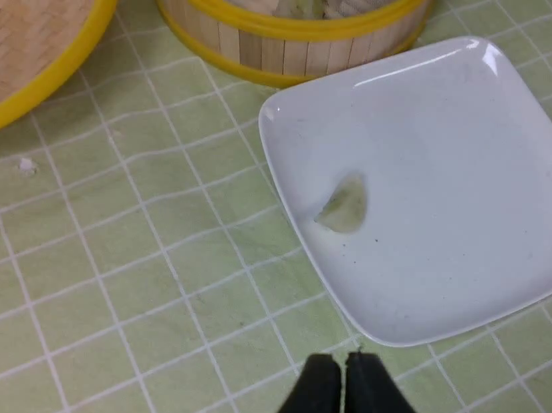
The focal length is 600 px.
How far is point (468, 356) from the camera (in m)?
0.437
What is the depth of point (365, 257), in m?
0.453
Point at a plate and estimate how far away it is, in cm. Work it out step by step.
Pixel: (436, 201)
Endpoints: (374, 61), (502, 316)
Apparent span = sqrt((502 - 374)^2 + (316 - 61)^2) = 285 px
Actual span ≈ 23.8 cm
Depth = focal length * actual span / apparent span = 600 * 23.8 / 285 = 50.1 cm
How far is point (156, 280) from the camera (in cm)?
43.4
